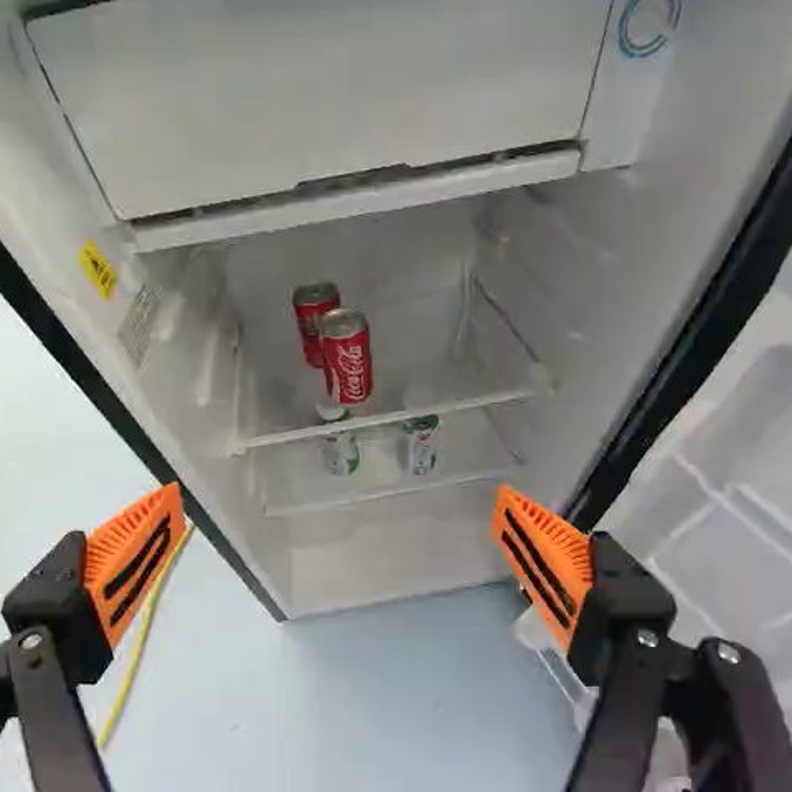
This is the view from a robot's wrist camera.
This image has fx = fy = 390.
the red soda can seen at (345, 329) len	0.111 m
width (the red soda can seen at (345, 329))	0.049 m
distance camera to the red soda can seen at (345, 329)	0.419 m
